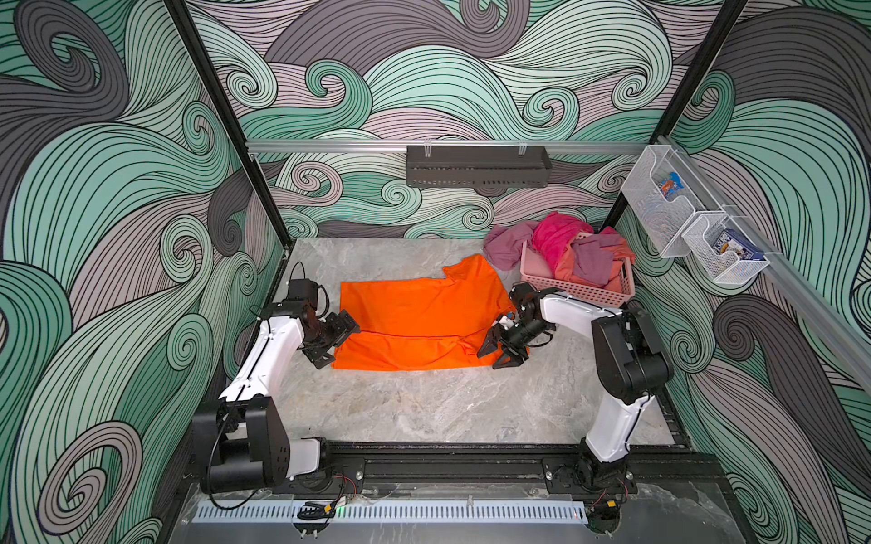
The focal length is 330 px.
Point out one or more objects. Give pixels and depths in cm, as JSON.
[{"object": "red blue small item", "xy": [673, 182], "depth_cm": 84.1}, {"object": "magenta pink t-shirt", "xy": [554, 234], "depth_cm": 108.9}, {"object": "blue white small box", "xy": [729, 240], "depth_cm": 68.0}, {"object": "coral salmon t-shirt", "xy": [621, 254], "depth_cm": 108.6}]
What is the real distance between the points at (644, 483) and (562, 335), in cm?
37.2
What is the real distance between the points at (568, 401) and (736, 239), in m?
0.520
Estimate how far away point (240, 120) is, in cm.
92.4
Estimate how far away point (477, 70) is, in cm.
82.9
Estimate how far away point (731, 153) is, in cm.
73.9
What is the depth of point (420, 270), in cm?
115.1
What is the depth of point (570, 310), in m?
0.626
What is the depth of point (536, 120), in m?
0.925
